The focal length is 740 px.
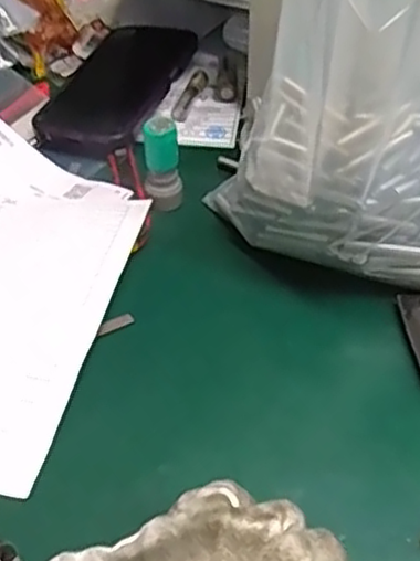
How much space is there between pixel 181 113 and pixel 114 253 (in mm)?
178

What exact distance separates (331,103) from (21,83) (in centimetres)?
33.4

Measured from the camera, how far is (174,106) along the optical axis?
1.913ft

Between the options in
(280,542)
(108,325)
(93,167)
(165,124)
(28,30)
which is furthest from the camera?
(28,30)

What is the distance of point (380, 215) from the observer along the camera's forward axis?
0.385m

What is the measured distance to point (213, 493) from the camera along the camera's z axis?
0.300m

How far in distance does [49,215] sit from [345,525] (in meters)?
0.273

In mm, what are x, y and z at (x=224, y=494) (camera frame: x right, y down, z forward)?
(6, 88, 300)

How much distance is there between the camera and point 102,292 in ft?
1.402

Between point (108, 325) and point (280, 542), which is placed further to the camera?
point (108, 325)

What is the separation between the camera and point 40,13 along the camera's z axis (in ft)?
2.034

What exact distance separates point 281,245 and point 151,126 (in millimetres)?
111

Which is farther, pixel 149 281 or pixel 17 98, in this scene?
pixel 17 98

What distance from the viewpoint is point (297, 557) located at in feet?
0.893

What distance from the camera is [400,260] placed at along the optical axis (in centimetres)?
41.2

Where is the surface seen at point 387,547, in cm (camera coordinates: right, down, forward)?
(8.0, 12.1, 33.1)

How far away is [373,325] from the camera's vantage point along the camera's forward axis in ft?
1.422

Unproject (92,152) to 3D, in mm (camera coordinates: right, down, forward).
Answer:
(-85, -92, 536)

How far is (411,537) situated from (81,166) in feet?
1.117

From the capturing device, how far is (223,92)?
595mm

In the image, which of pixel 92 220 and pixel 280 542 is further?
pixel 92 220

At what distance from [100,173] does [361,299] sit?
213 millimetres

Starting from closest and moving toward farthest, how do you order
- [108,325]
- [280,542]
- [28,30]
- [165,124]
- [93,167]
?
[280,542] < [108,325] < [165,124] < [93,167] < [28,30]
